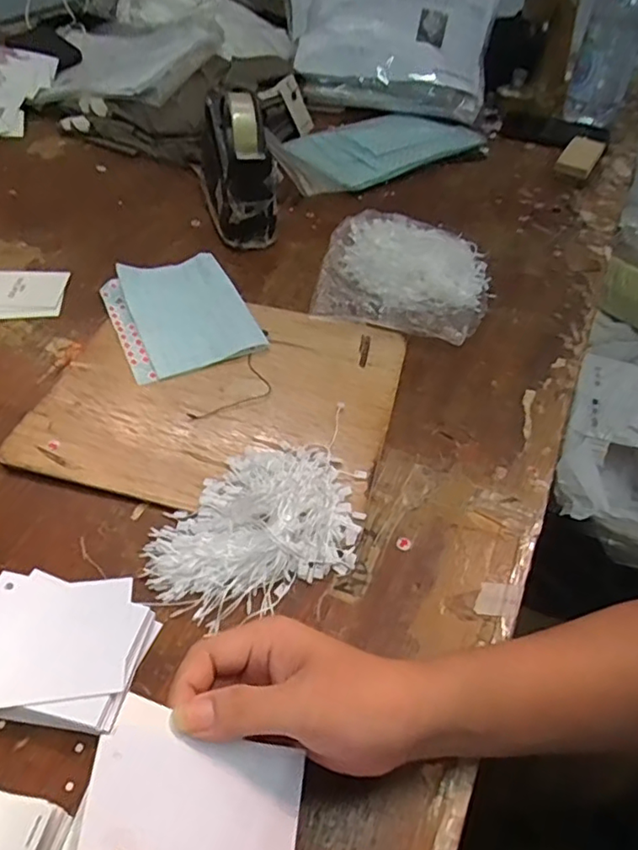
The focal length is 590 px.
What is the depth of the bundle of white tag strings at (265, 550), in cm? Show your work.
Edge pixels: (148, 588), (349, 485)
Actual size ≈ 15.8 cm
Size in the image = √((349 − 148)² + (588 − 485)²) = 226 px
Depth = focal length × actual size ÷ size in the image = 590 × 15.8 ÷ 226 = 41.2 cm
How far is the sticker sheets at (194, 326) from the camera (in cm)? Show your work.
Edge pixels: (115, 331), (237, 291)
Actual size ≈ 12.4 cm
Size in the image = √((237 − 115)² + (331 − 291)²) = 128 px
Depth = focal length × actual size ÷ size in the image = 590 × 12.4 ÷ 128 = 57.2 cm
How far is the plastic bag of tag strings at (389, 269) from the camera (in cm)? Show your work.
Edge pixels: (323, 258), (489, 295)
Actual size ≈ 17.5 cm
Size in the image = √((489 − 323)² + (295 − 258)²) = 170 px
Depth = focal length × actual size ÷ size in the image = 590 × 17.5 ÷ 170 = 60.7 cm
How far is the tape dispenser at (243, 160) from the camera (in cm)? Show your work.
Edge pixels: (229, 91), (246, 250)
Actual size ≈ 17.9 cm
Size in the image = √((246 − 229)² + (250 − 91)²) = 160 px
Depth = focal length × actual size ÷ size in the image = 590 × 17.9 ÷ 160 = 66.0 cm
